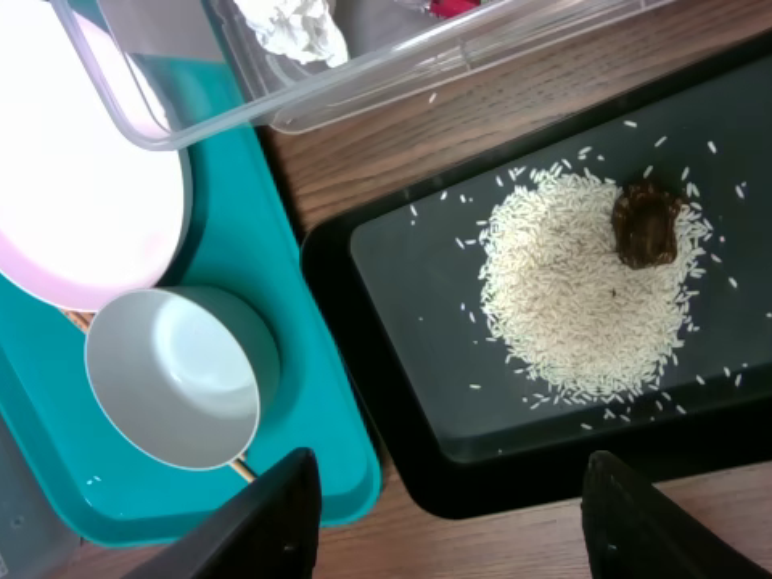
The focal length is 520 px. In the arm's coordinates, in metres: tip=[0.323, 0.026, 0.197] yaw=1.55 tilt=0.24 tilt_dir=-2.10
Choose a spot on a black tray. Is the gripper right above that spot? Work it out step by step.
Black tray: pixel (491, 455)
Where the gripper would land: (529, 241)
Error right in the picture ≈ -0.017 m
Error up in the picture ≈ -0.139 m
Picture right, in the arm's axes = (cos(yaw), sin(yaw)) = (cos(1.55), sin(1.55)) = (0.021, 1.000)
Picture up, in the arm's axes = (-sin(yaw), cos(yaw)) = (-1.000, 0.021)
Move = error right × picture right + error up × picture up = -0.017 × (0.021, 1.000) + (-0.139) × (-1.000, 0.021) = (0.139, -0.020) m
Target = tip + move = (0.323, 0.026) + (0.139, -0.020) = (0.462, 0.006) m
Distance to move = √(0.139² + (-0.020)²) = 0.140 m
Lined up (within 0.02 m)? 0.140 ≥ 0.02, so no
